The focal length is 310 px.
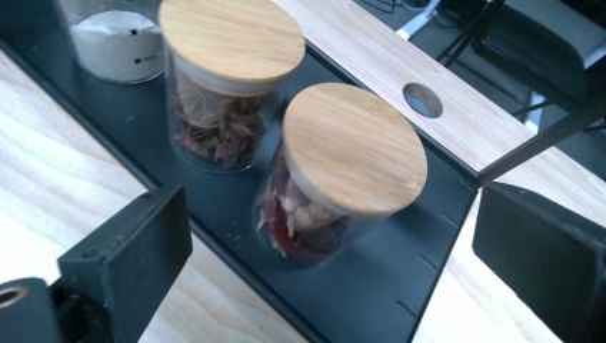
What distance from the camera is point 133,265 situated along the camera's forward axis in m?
0.062

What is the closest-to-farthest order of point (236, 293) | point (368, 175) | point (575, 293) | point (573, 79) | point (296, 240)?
point (575, 293) < point (368, 175) < point (296, 240) < point (236, 293) < point (573, 79)

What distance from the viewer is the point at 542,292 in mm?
68

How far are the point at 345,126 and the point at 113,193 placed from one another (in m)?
0.146

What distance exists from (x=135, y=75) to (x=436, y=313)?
262 millimetres

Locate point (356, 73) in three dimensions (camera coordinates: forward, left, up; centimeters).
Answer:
(32.0, -5.6, 10.1)

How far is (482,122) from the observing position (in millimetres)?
350

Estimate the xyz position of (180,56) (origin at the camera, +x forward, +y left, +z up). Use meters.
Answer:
(0.128, 0.050, 0.047)

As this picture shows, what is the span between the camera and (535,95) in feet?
5.180

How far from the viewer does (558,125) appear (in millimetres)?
208

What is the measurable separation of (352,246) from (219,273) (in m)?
0.085

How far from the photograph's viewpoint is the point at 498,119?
364 mm

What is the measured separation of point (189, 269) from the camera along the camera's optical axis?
17.9 centimetres

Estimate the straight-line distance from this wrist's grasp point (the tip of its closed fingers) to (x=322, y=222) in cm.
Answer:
2.6

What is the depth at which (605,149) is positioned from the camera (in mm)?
1638

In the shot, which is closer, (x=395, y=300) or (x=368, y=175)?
(x=368, y=175)

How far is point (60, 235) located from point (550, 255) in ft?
0.691

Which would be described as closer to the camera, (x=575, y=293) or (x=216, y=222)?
(x=575, y=293)

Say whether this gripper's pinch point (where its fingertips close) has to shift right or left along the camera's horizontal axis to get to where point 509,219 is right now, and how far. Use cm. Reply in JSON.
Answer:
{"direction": "right", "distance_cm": 4.2}

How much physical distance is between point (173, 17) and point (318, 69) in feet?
0.552

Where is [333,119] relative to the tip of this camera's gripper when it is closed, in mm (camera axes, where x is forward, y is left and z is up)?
(23, -5, 29)

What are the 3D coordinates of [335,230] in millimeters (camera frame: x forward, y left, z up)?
(137, -14, -26)

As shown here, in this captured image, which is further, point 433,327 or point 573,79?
point 573,79

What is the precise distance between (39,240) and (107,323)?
0.149 m

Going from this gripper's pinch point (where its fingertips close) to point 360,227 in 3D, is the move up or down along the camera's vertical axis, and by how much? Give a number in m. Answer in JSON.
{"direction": "down", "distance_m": 0.018}

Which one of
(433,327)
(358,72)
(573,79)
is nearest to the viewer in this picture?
(433,327)

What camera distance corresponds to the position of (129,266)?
60 mm
